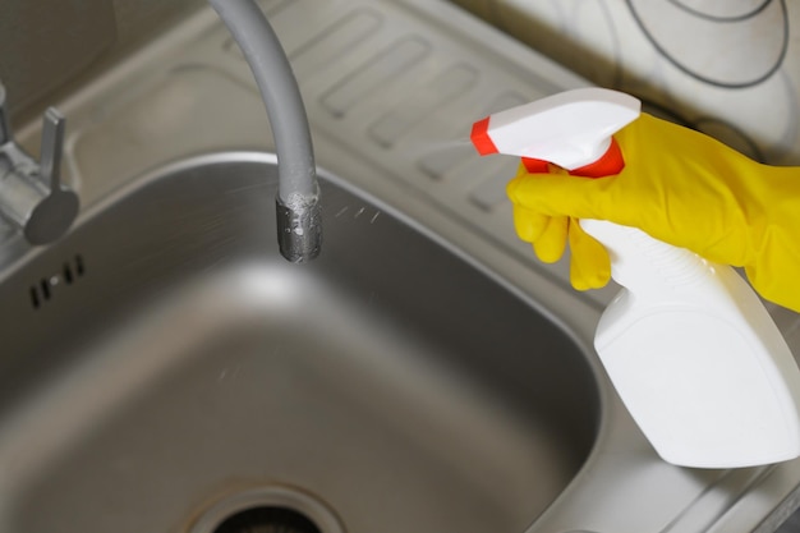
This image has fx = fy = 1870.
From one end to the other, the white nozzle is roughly 0.10 m.
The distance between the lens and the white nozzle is 1.14 m.
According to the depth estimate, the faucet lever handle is 1.35 m from the camera.
